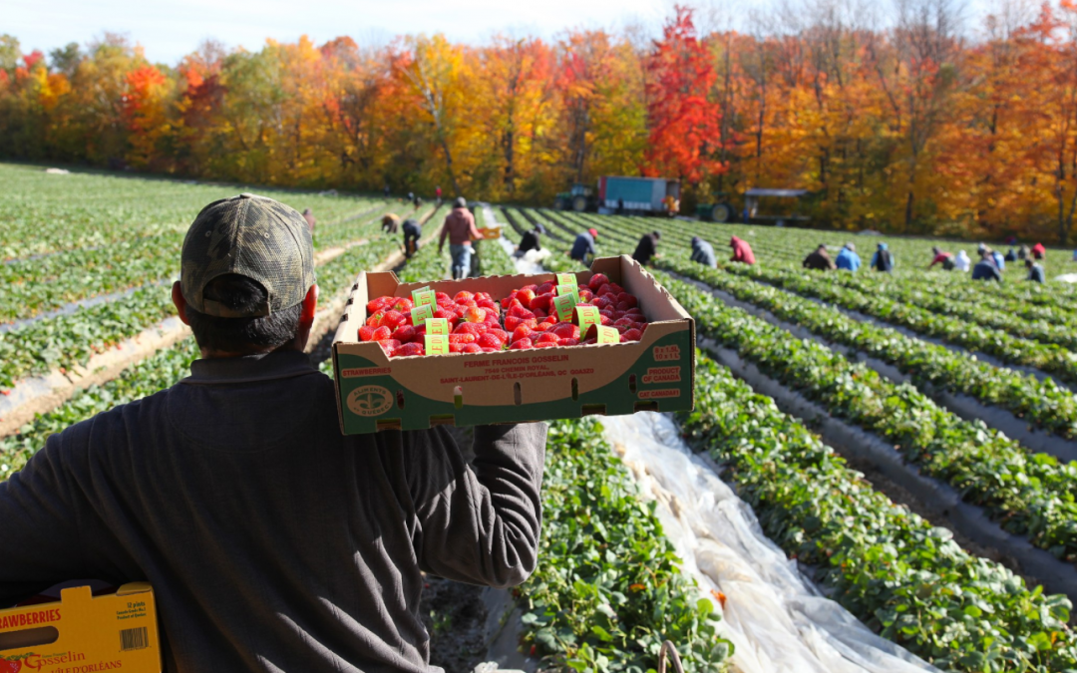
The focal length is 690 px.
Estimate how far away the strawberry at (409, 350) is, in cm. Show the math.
Opposite edges: (394, 351), (425, 350)
Actual size ≈ 9.6 cm
Apparent size = √((425 - 394)² + (351 - 350)²) = 31 px
Depth = focal length · actual size / apparent size = 690 · 9.6 / 31 = 213.7 cm
